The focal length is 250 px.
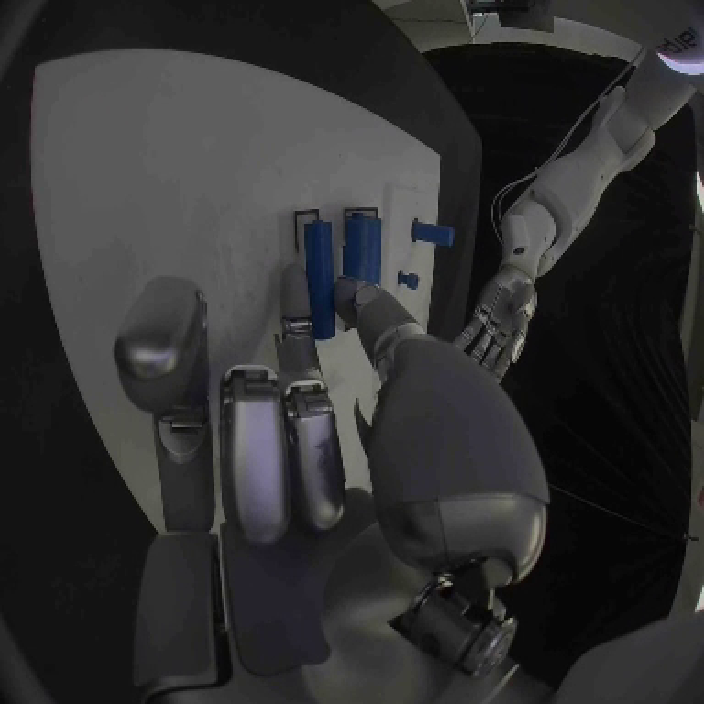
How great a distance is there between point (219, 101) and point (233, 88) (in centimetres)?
1.1

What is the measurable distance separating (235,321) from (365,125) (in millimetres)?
157

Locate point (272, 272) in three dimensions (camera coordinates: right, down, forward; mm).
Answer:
(-45, -36, 132)

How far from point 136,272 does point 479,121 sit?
1.45 meters

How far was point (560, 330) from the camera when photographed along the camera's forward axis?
2.394 feet

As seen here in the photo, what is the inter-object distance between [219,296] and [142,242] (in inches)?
1.68

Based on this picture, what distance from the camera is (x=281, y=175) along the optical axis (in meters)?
0.12

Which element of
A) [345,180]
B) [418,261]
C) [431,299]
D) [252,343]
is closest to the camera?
[252,343]

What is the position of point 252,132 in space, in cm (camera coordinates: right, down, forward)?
(-5.0, -8.9, 10.0)

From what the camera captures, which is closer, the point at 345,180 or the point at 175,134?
the point at 175,134

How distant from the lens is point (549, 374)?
75.4 centimetres

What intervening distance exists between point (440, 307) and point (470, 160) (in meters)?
0.29

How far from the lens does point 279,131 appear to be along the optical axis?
0.11m

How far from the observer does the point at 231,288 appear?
11.4 centimetres

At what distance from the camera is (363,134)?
6.51 inches

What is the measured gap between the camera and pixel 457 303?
1.790 feet

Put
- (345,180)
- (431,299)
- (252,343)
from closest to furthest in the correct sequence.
1. (252,343)
2. (345,180)
3. (431,299)

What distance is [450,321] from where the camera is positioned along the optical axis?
1.718 ft

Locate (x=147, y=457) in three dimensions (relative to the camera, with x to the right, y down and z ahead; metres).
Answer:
(-0.100, 0.042, 0.091)

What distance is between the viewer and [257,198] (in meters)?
0.11

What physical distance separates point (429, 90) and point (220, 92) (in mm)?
285

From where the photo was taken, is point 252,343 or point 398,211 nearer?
point 252,343

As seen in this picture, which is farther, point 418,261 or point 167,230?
point 418,261
